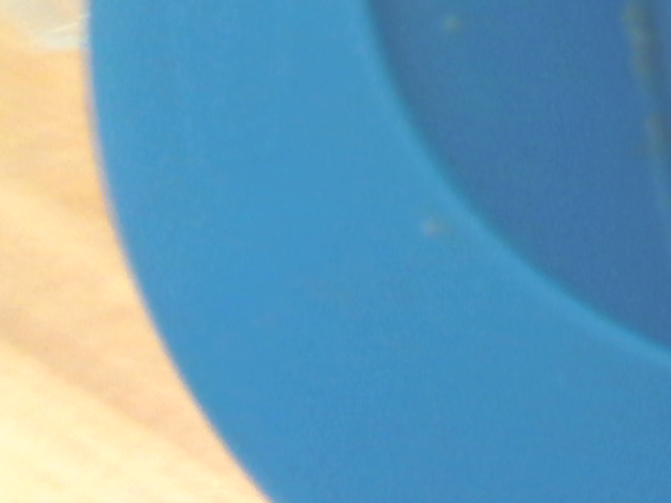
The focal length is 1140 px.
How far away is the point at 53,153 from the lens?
45.6 cm

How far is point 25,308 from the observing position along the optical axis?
17.68 inches

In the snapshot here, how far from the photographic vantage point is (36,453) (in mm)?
443

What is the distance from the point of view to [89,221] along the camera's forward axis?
45.3 centimetres

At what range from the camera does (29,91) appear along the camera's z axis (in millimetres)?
457

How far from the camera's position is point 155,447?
444 millimetres

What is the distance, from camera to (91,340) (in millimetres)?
448
